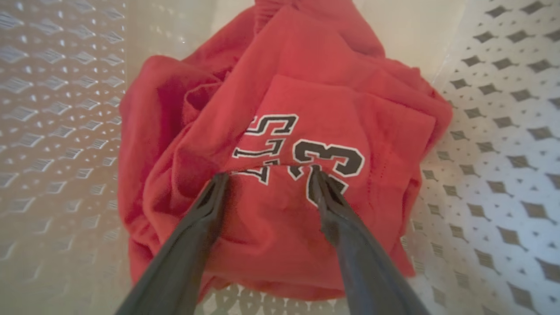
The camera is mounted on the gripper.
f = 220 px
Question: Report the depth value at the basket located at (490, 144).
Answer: 9.2 centimetres.

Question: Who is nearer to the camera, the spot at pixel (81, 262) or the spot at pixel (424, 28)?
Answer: The spot at pixel (81, 262).

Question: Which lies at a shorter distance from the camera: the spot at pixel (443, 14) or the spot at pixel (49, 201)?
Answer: The spot at pixel (49, 201).

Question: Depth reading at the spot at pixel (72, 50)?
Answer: 10.0 centimetres.

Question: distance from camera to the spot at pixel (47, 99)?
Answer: 9.6 centimetres.

